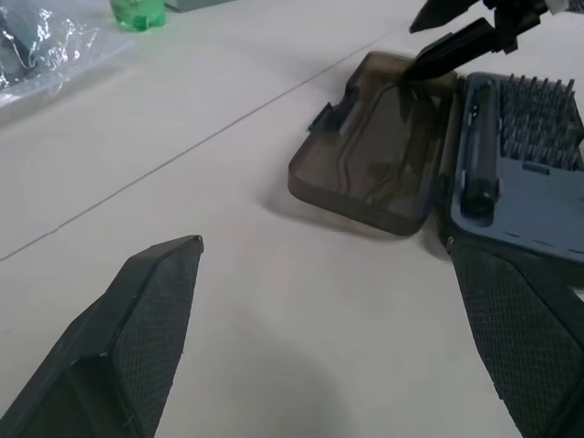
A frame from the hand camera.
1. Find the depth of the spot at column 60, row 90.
329 millimetres.
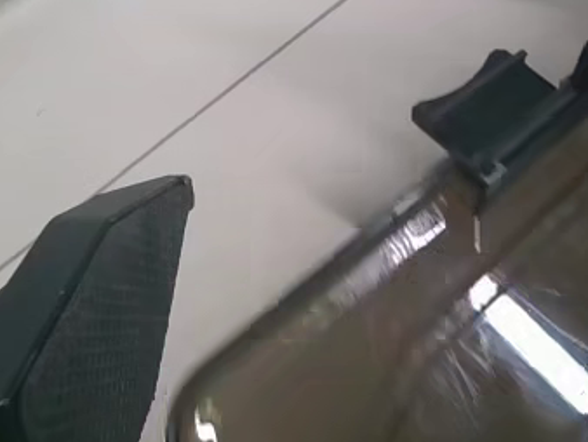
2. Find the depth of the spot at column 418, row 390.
158 millimetres.
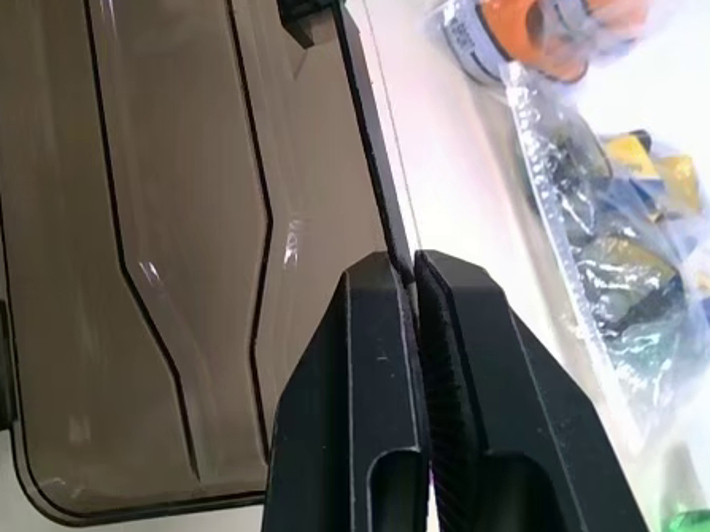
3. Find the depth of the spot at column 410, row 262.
95 millimetres.
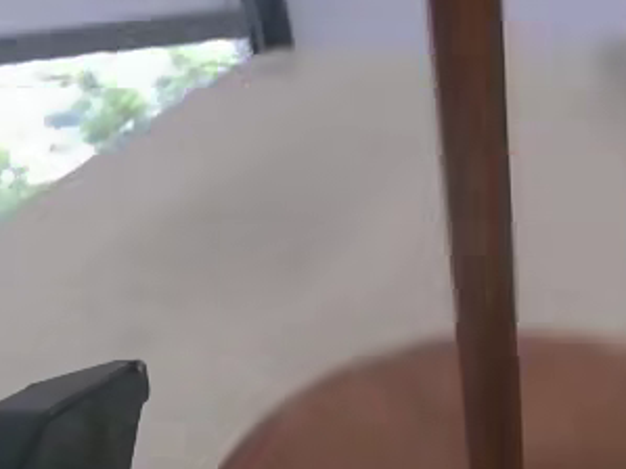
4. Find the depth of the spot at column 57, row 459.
74 millimetres.
